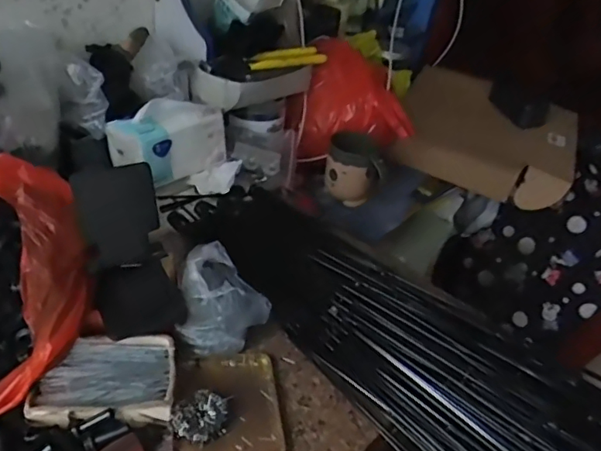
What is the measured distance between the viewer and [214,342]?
22.99 inches

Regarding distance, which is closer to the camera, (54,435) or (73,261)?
(54,435)

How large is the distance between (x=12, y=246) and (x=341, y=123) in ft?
1.81

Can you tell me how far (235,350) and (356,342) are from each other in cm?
12.8

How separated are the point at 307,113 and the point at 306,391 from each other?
0.52m

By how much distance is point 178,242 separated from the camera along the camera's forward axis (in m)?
0.69

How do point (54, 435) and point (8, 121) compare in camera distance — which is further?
point (8, 121)

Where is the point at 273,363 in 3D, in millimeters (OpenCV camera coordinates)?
(-29, 145, 588)

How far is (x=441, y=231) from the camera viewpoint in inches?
43.96

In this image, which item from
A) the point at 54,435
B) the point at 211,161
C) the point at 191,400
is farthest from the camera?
the point at 211,161

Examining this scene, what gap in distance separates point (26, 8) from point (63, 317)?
1.532 feet

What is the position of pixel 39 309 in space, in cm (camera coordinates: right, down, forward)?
(-23.6, 7.6, 49.6)

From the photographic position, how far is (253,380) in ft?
1.88

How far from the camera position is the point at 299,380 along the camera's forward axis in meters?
0.58

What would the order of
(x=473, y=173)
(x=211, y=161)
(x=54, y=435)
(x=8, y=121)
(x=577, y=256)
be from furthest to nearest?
1. (x=577, y=256)
2. (x=473, y=173)
3. (x=211, y=161)
4. (x=8, y=121)
5. (x=54, y=435)

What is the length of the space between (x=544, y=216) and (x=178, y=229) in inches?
34.46

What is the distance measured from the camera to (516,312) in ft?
4.52

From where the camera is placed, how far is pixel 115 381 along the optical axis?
20.27 inches

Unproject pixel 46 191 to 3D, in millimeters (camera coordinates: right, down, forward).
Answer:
(-260, -35, 560)

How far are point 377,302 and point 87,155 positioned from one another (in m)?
0.45

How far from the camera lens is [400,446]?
531 mm

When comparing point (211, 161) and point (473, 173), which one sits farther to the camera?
point (473, 173)

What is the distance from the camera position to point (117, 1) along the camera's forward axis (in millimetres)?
849
